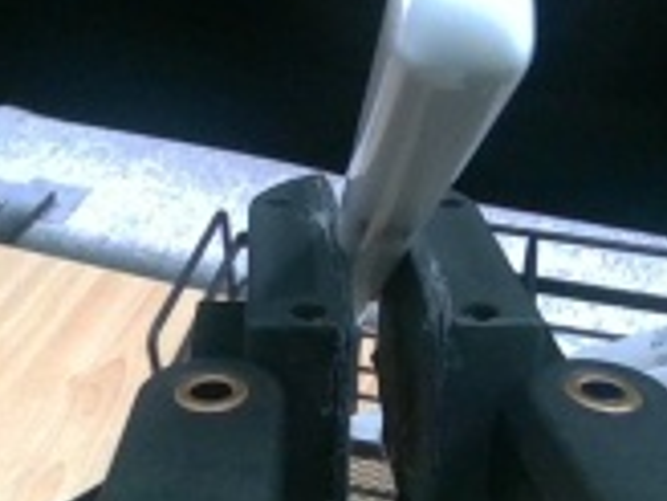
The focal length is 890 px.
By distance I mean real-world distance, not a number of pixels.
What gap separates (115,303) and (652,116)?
36.26 inches

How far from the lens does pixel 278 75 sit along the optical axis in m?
1.327

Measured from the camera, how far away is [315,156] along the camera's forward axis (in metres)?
1.394

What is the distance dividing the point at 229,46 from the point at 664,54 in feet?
1.991

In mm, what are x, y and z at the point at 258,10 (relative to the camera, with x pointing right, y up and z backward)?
(-110, 349, -1271)

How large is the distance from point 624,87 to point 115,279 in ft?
2.900

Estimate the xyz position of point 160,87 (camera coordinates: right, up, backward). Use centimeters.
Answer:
(-28.1, 26.4, -141.1)

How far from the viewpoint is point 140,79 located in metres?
1.412

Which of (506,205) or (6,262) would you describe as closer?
(6,262)

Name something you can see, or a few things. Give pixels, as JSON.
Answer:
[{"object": "white spoon", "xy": [437, 91]}]

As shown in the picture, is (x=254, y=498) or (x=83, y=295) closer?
(x=254, y=498)

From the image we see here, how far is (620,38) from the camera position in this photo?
114.0cm

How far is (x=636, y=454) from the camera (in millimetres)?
66

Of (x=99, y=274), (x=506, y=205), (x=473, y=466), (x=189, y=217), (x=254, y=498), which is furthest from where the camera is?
(x=189, y=217)

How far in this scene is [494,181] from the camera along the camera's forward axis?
1.318m

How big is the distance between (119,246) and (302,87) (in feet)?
1.387

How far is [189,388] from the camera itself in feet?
0.243

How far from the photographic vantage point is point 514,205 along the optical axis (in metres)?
1.334
